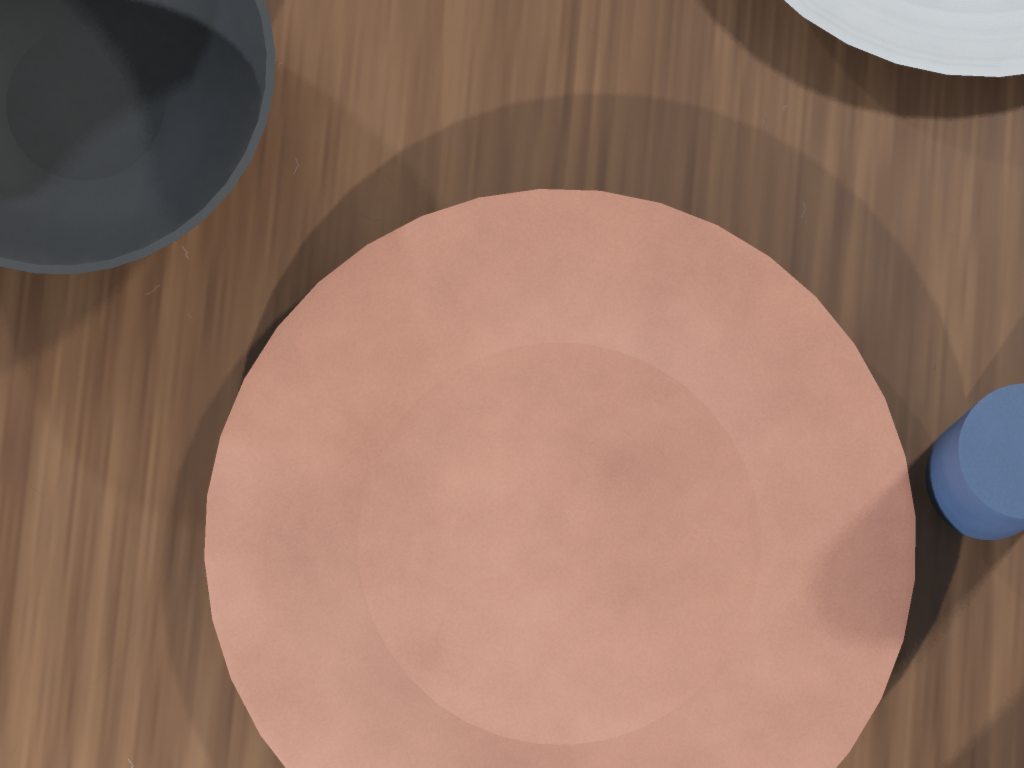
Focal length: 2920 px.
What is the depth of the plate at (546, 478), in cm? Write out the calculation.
Real size ≈ 24.0 cm
Edges: (211, 478), (908, 478)
Size in the image = 908 - 211 = 697 px
Depth = focal length × real size / size in the image = 2920 × 24.0 / 697 = 100.5 cm
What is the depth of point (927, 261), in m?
1.035
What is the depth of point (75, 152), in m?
1.036
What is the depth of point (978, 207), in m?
1.037
